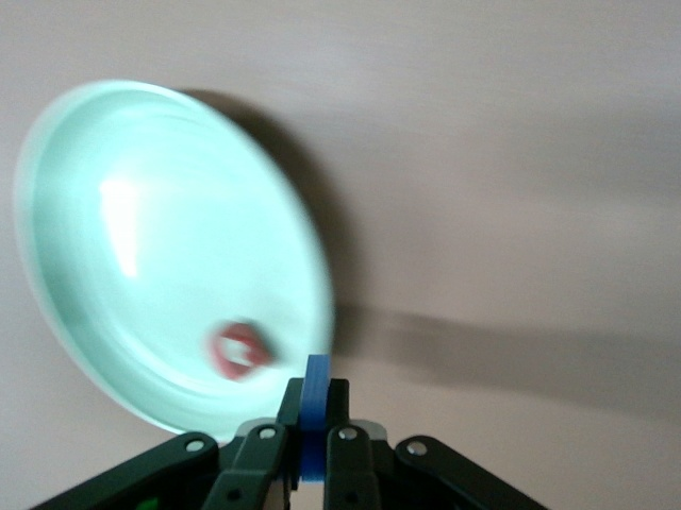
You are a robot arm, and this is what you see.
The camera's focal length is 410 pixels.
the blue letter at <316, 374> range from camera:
14.7 cm
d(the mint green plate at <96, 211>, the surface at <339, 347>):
17.0 cm
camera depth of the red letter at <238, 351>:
23.3 cm
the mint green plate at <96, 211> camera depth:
25.0 cm
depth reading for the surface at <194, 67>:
20.2 cm
